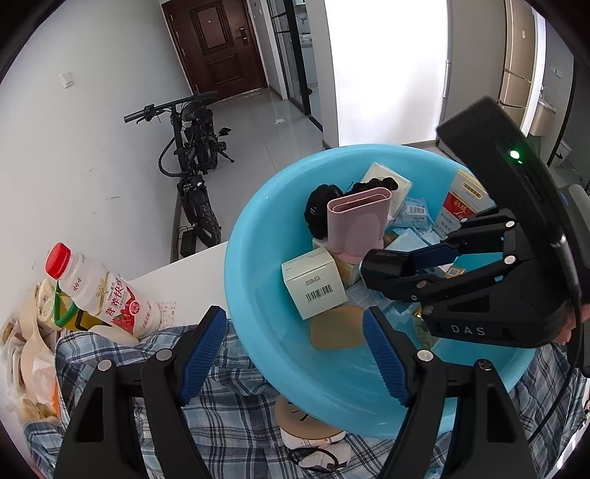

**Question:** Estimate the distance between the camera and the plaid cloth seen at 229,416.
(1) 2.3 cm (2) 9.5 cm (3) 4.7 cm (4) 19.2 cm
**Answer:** 4

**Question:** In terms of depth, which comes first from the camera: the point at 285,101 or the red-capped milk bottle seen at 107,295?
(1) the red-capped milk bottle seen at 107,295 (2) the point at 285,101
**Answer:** 1

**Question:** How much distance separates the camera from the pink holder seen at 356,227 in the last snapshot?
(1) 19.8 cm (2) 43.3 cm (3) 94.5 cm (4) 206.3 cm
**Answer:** 1

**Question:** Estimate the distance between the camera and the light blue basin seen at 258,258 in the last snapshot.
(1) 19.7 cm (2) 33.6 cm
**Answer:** 1

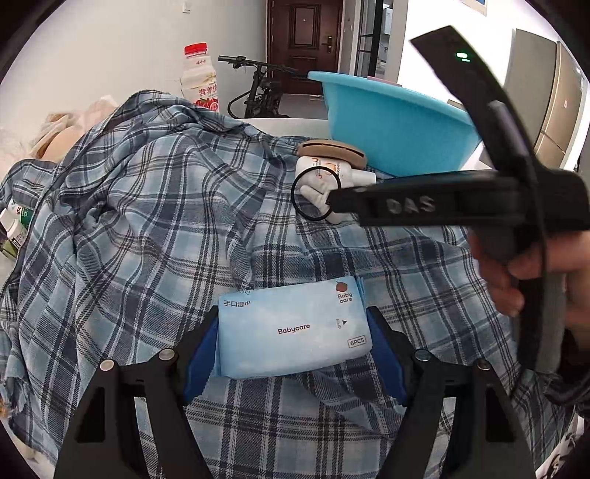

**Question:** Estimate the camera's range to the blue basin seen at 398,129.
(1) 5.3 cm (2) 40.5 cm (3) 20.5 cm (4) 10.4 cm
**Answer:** 3

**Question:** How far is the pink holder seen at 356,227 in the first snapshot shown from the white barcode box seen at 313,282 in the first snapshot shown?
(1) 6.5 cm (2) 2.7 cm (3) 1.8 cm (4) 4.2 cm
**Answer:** 1

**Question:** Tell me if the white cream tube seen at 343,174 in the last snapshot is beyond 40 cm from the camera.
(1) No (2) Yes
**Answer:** 1

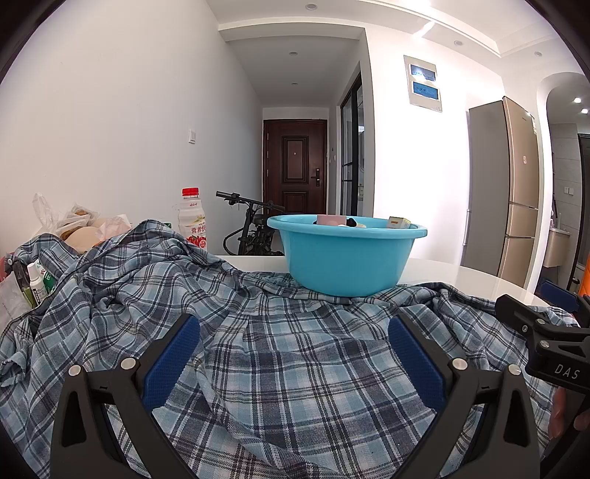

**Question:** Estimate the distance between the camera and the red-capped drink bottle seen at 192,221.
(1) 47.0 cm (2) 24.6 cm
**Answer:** 1

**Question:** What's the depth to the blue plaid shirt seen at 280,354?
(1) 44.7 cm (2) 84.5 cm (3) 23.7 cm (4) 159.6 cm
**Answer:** 3

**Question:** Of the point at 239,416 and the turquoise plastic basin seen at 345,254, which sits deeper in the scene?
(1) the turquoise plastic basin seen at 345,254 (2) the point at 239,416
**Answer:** 1

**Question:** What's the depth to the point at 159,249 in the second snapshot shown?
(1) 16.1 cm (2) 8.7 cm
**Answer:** 1

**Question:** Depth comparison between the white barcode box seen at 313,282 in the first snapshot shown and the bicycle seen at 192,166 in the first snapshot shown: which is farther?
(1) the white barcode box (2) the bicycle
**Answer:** 2

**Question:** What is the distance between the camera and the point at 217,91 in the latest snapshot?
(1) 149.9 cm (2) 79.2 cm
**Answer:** 1

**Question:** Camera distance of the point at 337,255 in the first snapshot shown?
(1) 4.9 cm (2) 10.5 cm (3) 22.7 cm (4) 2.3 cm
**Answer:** 3

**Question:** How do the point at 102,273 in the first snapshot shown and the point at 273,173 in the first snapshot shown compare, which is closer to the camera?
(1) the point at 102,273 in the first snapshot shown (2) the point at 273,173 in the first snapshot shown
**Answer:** 1

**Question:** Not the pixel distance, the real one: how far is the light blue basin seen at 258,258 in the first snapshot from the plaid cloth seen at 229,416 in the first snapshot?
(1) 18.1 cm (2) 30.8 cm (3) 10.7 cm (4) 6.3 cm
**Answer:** 1

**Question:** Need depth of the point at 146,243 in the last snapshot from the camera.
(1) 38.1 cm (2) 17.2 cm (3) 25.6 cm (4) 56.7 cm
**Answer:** 1

